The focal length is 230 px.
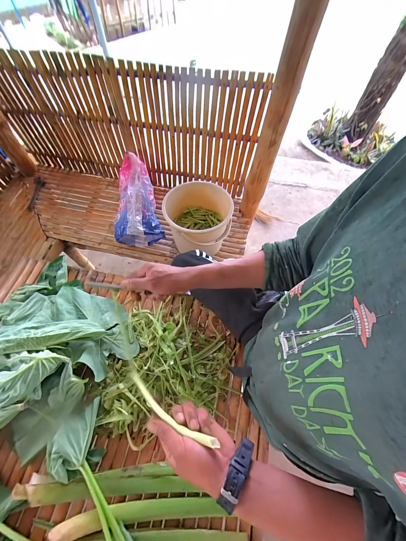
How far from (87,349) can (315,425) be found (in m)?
0.555

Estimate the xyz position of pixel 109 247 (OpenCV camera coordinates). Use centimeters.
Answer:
(-50.9, -12.5, 122.8)

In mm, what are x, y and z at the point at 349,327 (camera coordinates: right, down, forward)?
(150, 58, 230)

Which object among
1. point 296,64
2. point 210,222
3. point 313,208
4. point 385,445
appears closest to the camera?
point 385,445

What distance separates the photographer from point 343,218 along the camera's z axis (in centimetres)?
29.6

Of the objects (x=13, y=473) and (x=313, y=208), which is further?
(x=313, y=208)

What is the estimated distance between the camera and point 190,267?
1.512 feet

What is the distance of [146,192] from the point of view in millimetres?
1179

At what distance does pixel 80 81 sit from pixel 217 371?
134.4cm

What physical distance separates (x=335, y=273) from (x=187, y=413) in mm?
290

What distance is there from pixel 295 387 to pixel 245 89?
111.3 centimetres

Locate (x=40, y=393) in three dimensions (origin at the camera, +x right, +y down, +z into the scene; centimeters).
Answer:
(-36.8, 27.9, 51.1)

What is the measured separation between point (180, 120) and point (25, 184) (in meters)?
1.020

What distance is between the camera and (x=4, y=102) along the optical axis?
46.08 inches

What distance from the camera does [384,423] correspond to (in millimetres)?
184

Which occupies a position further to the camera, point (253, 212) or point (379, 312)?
point (253, 212)

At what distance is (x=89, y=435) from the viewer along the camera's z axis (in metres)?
0.525

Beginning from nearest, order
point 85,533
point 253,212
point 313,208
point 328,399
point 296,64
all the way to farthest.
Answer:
point 328,399, point 85,533, point 296,64, point 253,212, point 313,208

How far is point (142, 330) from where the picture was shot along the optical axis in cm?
65.6

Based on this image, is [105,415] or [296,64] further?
[296,64]

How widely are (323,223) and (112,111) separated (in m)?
1.246

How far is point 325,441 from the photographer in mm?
271

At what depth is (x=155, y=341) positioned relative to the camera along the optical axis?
61.7cm
